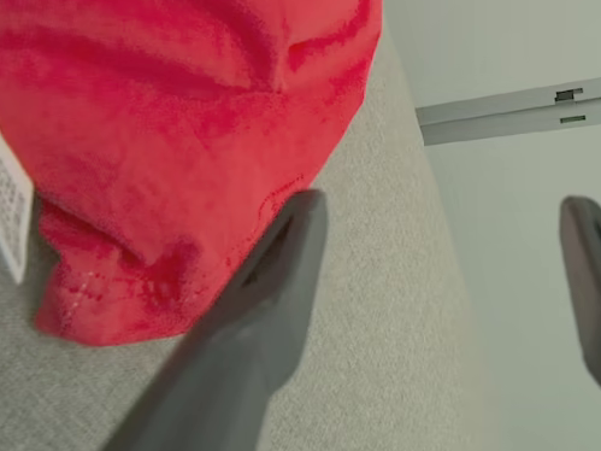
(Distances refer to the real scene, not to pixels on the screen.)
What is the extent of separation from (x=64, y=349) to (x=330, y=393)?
13.1 centimetres

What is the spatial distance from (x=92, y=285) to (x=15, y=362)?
0.075ft

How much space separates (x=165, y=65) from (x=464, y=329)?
37.5cm

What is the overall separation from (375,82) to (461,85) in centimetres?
42.4

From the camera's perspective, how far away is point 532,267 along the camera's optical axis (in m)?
0.870

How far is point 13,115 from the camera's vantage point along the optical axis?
0.427 ft

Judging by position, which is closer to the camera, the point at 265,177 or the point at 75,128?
the point at 75,128

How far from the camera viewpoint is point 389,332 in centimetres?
32.5

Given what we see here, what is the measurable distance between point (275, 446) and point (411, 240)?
0.182 m

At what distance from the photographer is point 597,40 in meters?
0.622

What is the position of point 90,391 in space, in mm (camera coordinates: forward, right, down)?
(163, -51, 41)

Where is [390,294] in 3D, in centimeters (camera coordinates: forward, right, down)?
(33.1, 5.1, 3.9)

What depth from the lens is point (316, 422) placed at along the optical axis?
0.248 meters

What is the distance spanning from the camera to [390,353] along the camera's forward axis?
1.055 ft

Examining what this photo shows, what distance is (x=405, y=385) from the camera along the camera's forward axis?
33.6cm

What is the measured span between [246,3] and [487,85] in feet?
2.064

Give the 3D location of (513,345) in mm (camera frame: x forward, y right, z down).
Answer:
(984, 367, 211)

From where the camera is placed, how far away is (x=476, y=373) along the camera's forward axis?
48.7cm

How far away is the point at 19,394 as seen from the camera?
0.485 ft
